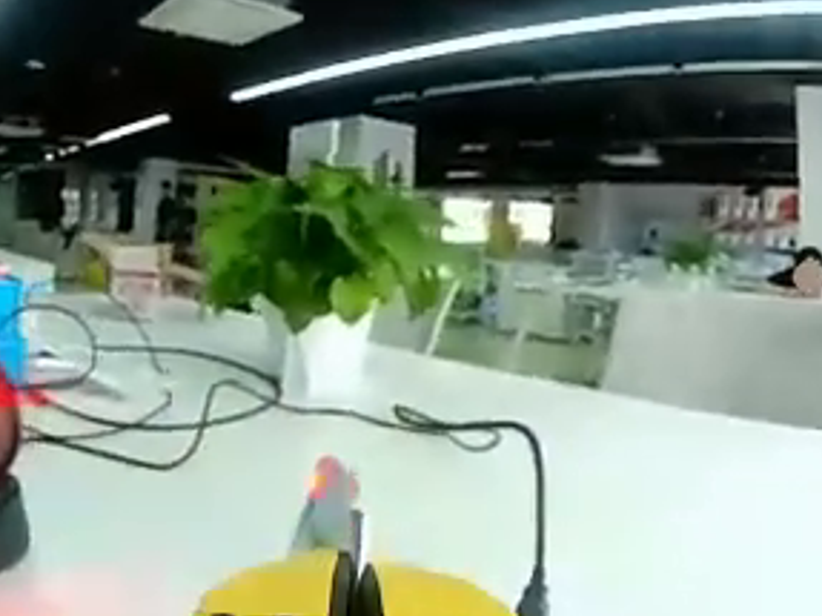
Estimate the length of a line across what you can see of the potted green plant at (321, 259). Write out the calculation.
True size ≈ 23.5 cm
Edge pixels: (244, 182), (374, 312)
Size in the image = √((374 - 244)² + (312 - 182)²) = 184 px
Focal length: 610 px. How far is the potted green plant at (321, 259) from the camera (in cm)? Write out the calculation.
Depth = focal length · true size / size in the image = 610 · 23.5 / 184 = 77.9 cm
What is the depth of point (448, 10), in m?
3.97
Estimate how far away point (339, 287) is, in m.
0.72
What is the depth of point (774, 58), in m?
3.90
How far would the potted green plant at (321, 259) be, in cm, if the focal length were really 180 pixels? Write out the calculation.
Depth = focal length · true size / size in the image = 180 · 23.5 / 184 = 23.0 cm
